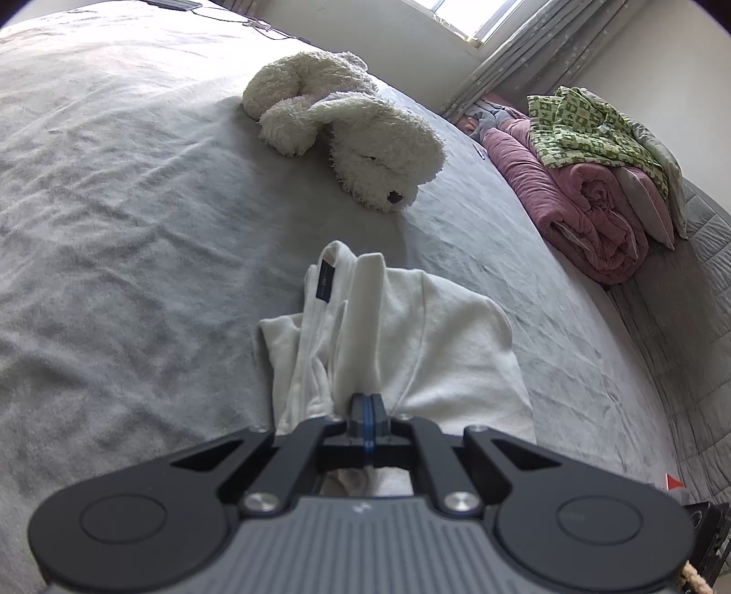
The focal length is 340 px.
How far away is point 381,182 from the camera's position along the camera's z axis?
13.40 inches

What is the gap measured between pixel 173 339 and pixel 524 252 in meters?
0.637

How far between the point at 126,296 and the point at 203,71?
432 mm

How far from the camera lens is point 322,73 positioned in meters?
0.350

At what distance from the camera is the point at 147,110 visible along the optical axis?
0.246m

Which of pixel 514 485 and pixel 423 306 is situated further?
pixel 423 306

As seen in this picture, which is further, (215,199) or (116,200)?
(215,199)

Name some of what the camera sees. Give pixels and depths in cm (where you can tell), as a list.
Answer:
- grey bed (114, 229): 16.6 cm
- white plush dog (347, 132): 31.4 cm
- green patterned cloth (589, 132): 82.4 cm
- white garment (410, 329): 19.3 cm
- pink quilt (584, 210): 82.3 cm
- dark label (324, 281)

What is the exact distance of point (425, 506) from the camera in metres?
0.059

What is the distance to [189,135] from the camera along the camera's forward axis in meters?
0.258

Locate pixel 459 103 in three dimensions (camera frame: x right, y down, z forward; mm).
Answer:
(647, -1433, 1841)

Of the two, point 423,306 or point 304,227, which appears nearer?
point 423,306

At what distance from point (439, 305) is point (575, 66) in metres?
2.682

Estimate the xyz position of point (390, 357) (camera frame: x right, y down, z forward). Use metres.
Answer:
(0.015, 0.019, 0.179)

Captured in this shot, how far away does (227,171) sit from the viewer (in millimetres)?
258

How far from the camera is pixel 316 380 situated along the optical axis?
15.4 cm

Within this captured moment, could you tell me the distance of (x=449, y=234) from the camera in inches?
17.27

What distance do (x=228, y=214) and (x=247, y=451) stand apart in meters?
0.202
